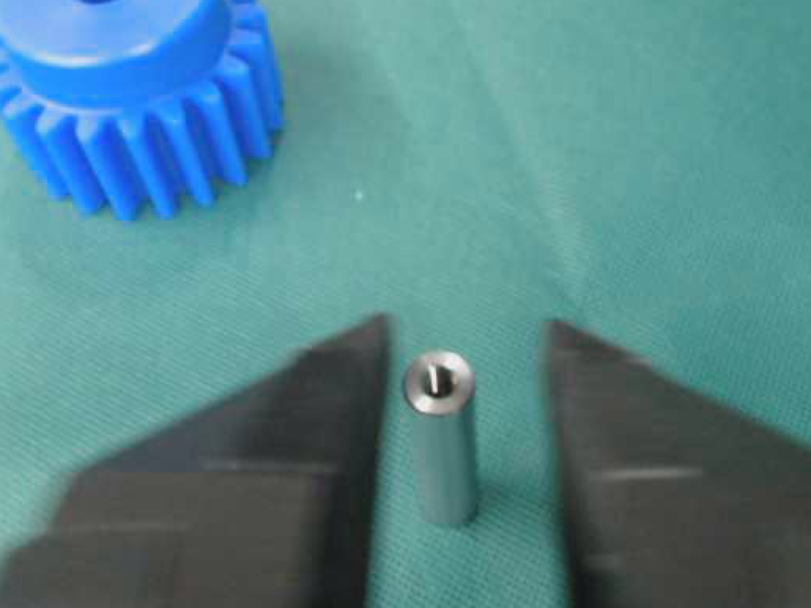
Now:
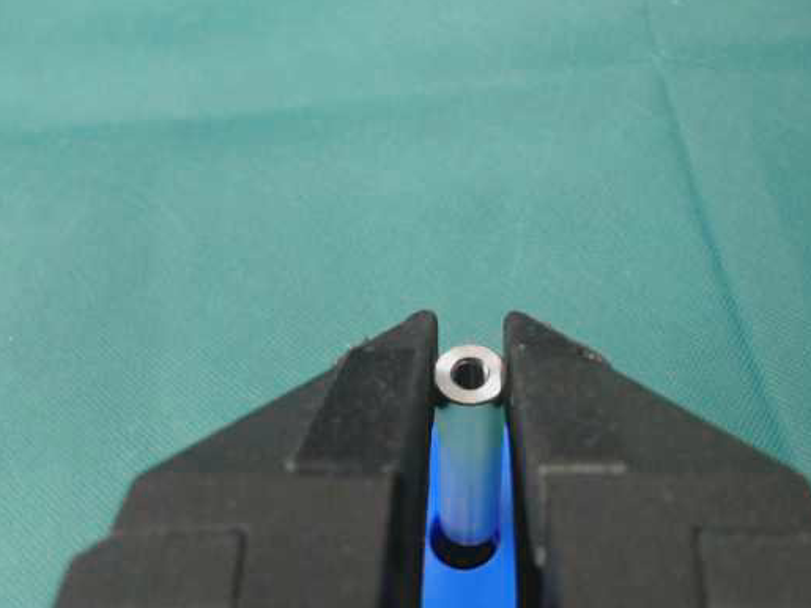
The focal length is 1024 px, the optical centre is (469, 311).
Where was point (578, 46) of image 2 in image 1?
out of view
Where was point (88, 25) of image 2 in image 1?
out of view
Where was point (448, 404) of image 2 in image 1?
moved
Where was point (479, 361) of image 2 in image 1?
moved
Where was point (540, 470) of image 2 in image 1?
on the gripper
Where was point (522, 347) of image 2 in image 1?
on the gripper
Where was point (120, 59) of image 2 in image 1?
out of view
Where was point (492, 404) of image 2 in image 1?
moved
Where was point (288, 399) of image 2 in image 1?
on the gripper
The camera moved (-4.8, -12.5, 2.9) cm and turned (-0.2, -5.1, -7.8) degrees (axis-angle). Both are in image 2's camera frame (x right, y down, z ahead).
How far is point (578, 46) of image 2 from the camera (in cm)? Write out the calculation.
In image 1: out of view, so can't triangulate
Depth by eye ≈ 32.9 cm
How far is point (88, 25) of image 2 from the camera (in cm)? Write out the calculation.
In image 1: out of view, so can't triangulate
Depth by eye ≈ 33.9 cm
